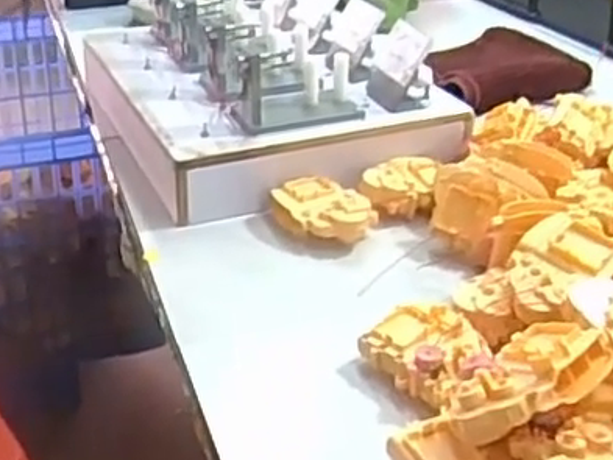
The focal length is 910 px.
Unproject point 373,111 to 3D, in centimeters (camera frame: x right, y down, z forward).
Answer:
(6.7, -12.2, 93.0)

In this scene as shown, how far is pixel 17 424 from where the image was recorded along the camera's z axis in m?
1.439

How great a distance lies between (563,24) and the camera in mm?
1339

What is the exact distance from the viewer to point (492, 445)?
56.5 cm

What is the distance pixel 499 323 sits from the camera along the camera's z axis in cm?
68.6

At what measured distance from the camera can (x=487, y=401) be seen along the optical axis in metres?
0.554

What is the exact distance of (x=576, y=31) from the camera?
131.9 centimetres

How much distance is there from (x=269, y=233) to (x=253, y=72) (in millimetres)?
152

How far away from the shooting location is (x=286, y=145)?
87.3cm

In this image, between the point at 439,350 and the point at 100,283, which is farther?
the point at 100,283

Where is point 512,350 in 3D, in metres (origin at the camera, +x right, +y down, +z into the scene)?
(0.126, 0.073, 0.589)

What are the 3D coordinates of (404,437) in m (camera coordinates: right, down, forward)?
(0.059, 0.126, 0.583)

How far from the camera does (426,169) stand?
0.896m

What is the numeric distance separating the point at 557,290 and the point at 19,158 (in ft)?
2.883

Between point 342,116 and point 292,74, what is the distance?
0.330 feet

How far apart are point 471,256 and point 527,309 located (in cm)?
14.3

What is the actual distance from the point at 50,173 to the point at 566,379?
3.154 feet

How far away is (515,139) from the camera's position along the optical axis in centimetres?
87.6

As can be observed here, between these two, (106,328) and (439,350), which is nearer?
(439,350)

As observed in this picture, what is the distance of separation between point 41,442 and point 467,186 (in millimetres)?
927
